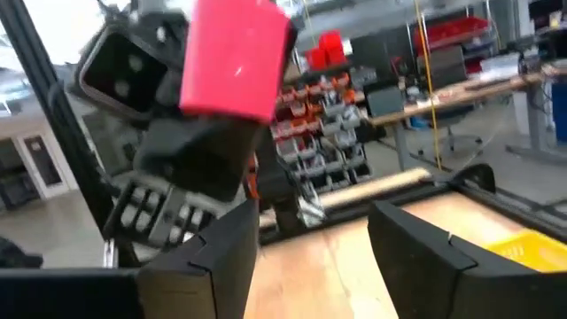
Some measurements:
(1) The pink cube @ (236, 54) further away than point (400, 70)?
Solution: no
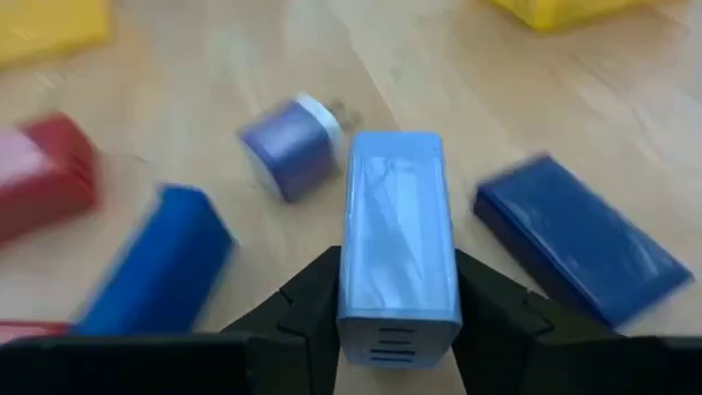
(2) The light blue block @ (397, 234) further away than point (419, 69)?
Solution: no
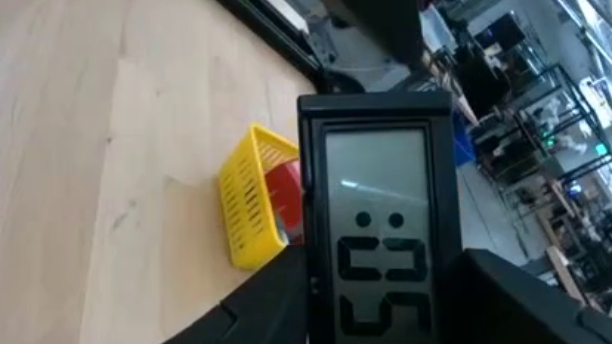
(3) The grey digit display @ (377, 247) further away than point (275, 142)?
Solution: no
